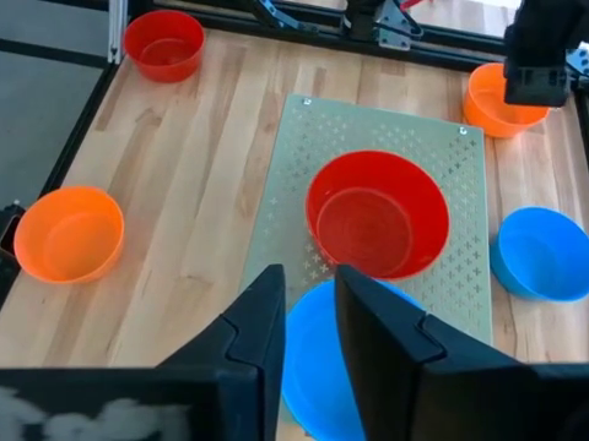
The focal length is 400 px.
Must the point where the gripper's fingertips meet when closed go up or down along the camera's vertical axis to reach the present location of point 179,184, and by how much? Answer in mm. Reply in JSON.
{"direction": "up", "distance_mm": 66}

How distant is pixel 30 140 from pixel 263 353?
1741 millimetres

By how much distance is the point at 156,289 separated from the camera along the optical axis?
46.7 centimetres

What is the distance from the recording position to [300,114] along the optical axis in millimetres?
596

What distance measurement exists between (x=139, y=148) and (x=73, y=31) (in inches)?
62.41

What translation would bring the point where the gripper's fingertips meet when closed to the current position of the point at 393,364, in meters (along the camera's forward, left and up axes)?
(-0.040, -0.011, -0.007)

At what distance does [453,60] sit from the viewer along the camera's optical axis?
2.148 ft

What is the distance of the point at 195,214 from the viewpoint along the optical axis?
51.1cm

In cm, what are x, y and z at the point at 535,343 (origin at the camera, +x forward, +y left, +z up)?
(48.1, -28.5, -14.6)

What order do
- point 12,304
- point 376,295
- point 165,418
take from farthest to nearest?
point 12,304 > point 376,295 > point 165,418

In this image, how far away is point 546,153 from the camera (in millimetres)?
607

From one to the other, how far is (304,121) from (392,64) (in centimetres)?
19.5

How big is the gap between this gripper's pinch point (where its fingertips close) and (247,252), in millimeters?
393

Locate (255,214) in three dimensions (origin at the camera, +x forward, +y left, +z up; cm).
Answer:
(51.9, 5.1, 0.7)

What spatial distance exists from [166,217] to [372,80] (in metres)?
0.39

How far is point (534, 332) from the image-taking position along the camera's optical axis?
48.7cm

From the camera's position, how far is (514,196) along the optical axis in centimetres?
56.8

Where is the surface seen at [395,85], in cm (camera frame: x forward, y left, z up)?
(64.0, -16.0, 21.6)

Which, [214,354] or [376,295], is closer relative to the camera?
[214,354]

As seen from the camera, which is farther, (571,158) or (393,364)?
(571,158)

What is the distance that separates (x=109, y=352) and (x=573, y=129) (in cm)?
72.7

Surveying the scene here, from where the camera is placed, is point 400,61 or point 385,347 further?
point 400,61

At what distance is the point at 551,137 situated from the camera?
24.44 inches

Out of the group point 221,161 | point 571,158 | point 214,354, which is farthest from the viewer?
point 571,158

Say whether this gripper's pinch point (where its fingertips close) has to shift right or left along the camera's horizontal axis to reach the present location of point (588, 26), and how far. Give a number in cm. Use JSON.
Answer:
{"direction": "right", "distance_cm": 27.1}

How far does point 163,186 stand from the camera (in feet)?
1.72

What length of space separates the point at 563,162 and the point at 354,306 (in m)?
0.65
